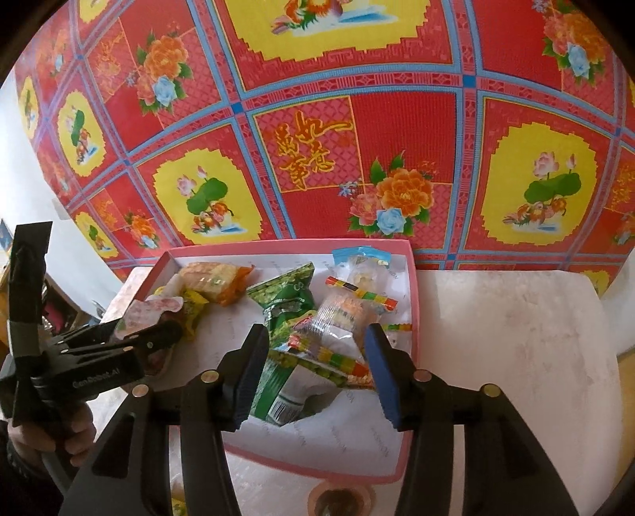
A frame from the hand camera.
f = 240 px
Estimate the distance that separates the surface at (440, 338) and the surface at (266, 193). Answer in m.
0.175m
Report the point-to-point distance between the surface at (365, 455) and the surface at (222, 391). Answer in m.
0.106m
Compute the depth of the surface at (440, 338) in camera coordinates. Answer in m.
0.159m
Camera distance of the surface at (222, 391) (m)?
0.070m
How far are the surface at (278, 460) and the surface at (477, 205) from each other (m)?
0.227m
